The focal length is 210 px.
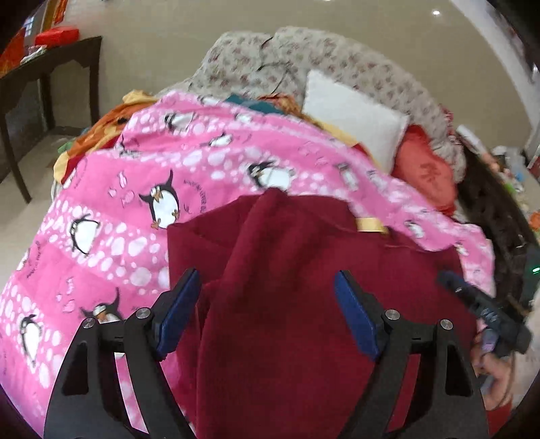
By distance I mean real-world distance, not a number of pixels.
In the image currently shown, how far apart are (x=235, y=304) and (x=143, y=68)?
4.543ft

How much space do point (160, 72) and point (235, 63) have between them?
63.8cm

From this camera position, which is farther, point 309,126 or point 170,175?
point 309,126

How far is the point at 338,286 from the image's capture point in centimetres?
10.9

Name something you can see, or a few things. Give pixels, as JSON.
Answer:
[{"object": "glossy wall", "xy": [436, 13]}]

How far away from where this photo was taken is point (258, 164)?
0.228m

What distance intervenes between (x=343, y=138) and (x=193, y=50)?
2.997ft

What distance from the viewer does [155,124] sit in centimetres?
28.2

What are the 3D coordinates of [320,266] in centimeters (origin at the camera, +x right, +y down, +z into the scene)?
(4.2, 3.5, 15.6)

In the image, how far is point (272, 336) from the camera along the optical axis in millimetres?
121

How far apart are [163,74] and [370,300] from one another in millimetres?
1331

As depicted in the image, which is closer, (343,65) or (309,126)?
(309,126)

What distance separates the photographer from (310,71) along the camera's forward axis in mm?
581

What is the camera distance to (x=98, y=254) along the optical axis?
0.157 metres

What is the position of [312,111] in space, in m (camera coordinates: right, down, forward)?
(0.146, -0.348, 0.590)

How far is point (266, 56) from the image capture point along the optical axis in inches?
22.42

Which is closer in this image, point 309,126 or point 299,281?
point 299,281

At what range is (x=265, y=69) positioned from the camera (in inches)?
23.14
